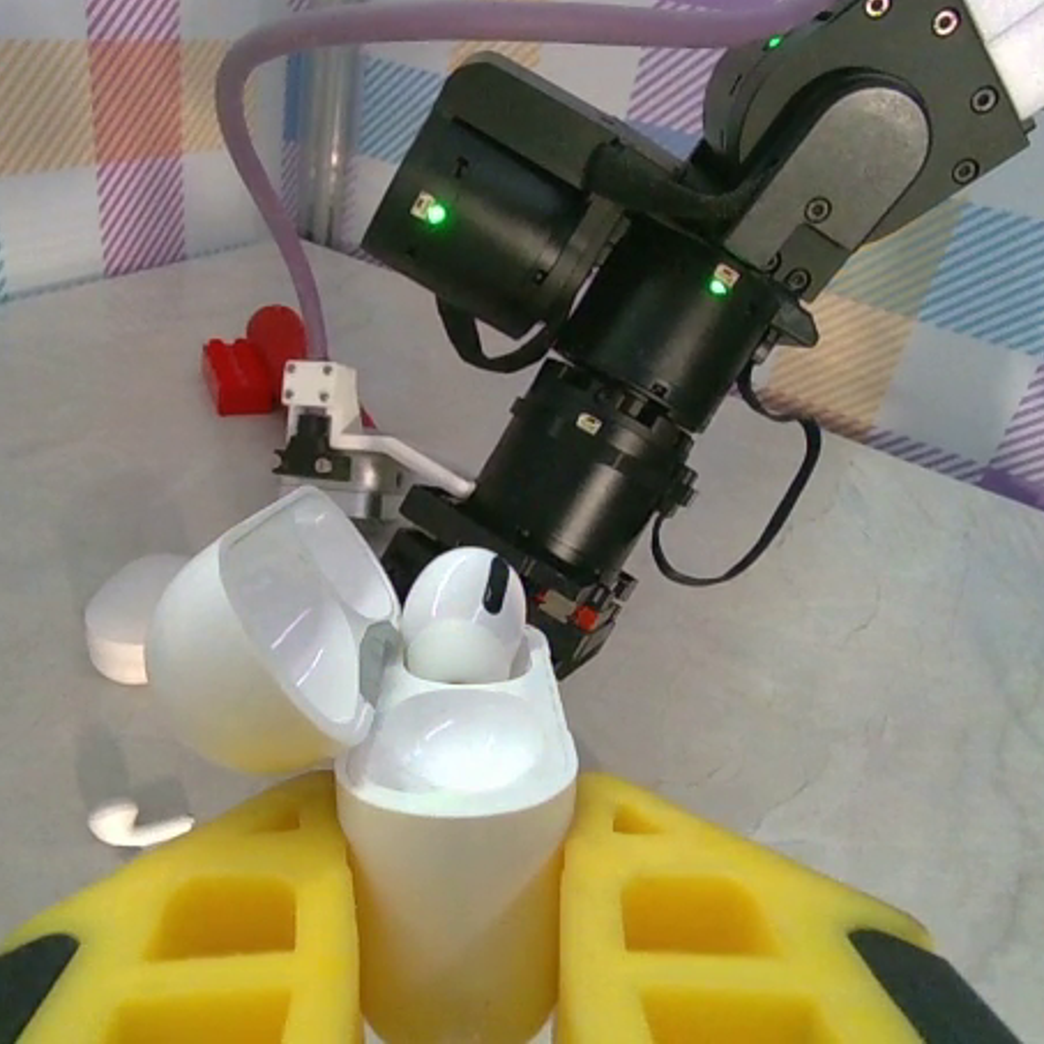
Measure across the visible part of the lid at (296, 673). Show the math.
True span ≈ 1.9 cm
Edge pixels: (216, 543), (343, 749)
Span in pixels = √((343 - 216)² + (749 - 543)²) = 242 px
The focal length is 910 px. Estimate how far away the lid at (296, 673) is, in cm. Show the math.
Distance = focal length · true span / span in pixels = 910 · 1.9 / 242 = 7.1 cm
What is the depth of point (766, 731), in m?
0.378
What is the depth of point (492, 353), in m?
0.690
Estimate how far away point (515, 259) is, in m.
0.260
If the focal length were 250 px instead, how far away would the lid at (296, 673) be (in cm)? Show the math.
Distance = focal length · true span / span in pixels = 250 · 1.9 / 242 = 2.0 cm
